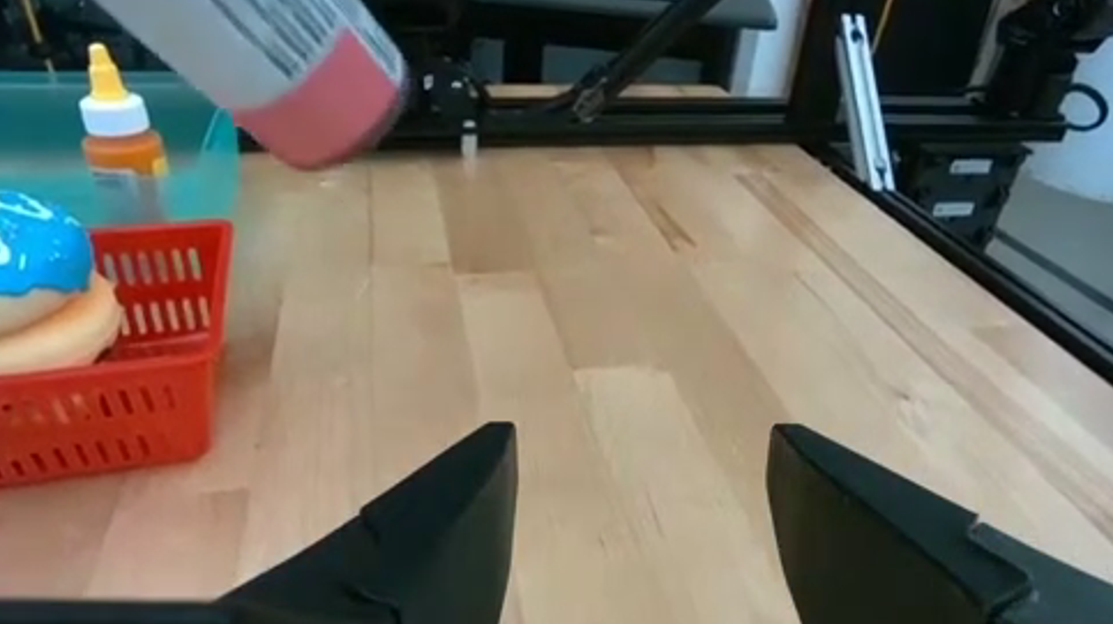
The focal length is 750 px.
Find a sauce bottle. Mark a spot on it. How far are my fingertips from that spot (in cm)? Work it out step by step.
Where the fingertips would meet: at (640, 458), depth ≈ 11.0 cm
Sauce bottle: at (127, 160), depth ≈ 36.3 cm
Ahead = object depth - fingertip depth = 36.3 - 11.0 = 25.3 cm
Right of the fingertips ≈ -22.8 cm
Down from the fingertips ≈ -10.1 cm
Straight-line distance = √(ahead² + right² + down²) = √(25.3² + (-22.8)² + (-10.1)²) = 35.5 cm
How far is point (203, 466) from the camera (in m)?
0.295
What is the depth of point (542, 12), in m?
0.850
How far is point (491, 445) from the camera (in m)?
0.095
